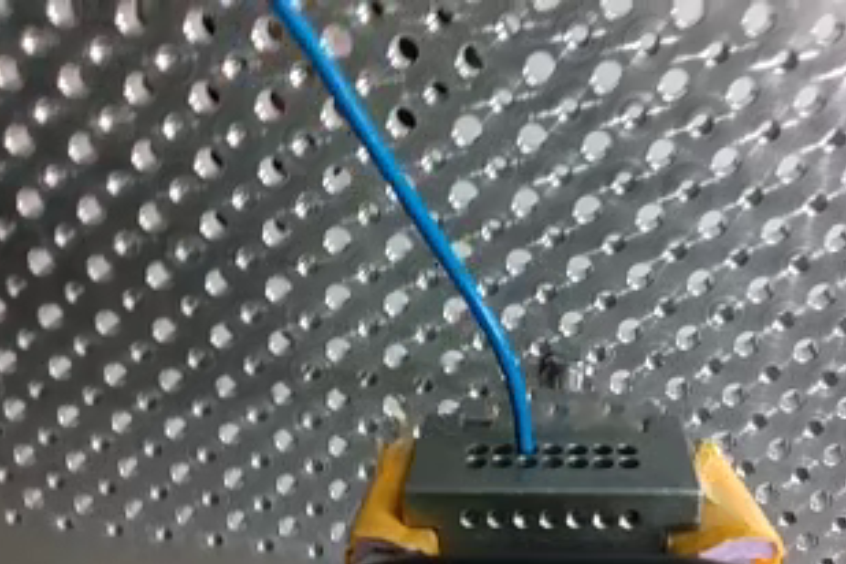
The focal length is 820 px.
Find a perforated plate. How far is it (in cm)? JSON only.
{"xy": [773, 198], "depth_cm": 25.8}
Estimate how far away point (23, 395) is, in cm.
30.3
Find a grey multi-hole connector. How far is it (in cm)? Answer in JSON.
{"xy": [595, 496], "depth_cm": 11.4}
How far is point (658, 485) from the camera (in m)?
0.115
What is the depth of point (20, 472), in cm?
31.9
